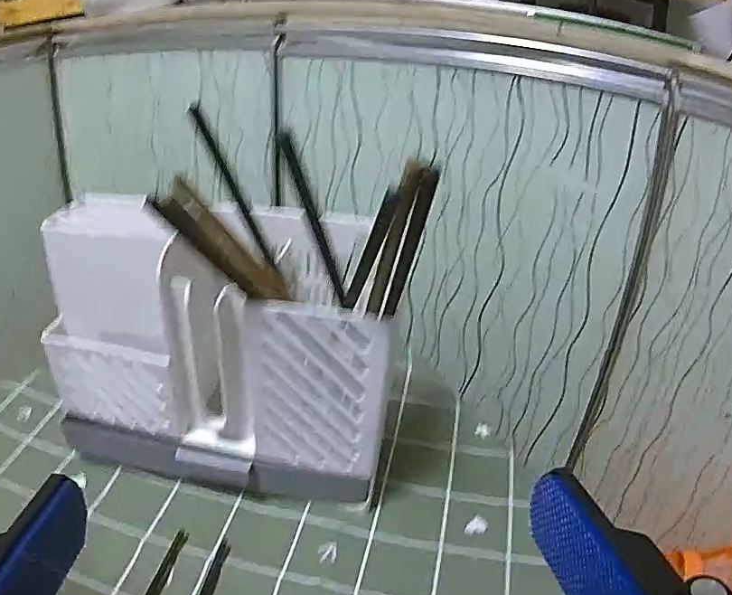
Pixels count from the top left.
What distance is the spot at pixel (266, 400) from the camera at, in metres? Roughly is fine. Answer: The camera is separated from the spot at pixel (266, 400) by 0.33 m.
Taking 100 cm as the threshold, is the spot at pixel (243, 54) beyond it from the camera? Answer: No
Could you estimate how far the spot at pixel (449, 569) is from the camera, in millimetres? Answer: Seen from the camera, the spot at pixel (449, 569) lies at a depth of 333 mm.
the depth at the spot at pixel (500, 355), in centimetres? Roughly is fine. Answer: Along the camera's viewing axis, the spot at pixel (500, 355) is 67 cm out.
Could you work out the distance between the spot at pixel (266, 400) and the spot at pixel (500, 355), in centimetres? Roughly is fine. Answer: The spot at pixel (500, 355) lies at a distance from the spot at pixel (266, 400) of about 41 cm.
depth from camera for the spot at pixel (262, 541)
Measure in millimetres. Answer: Seen from the camera, the spot at pixel (262, 541) lies at a depth of 339 mm.
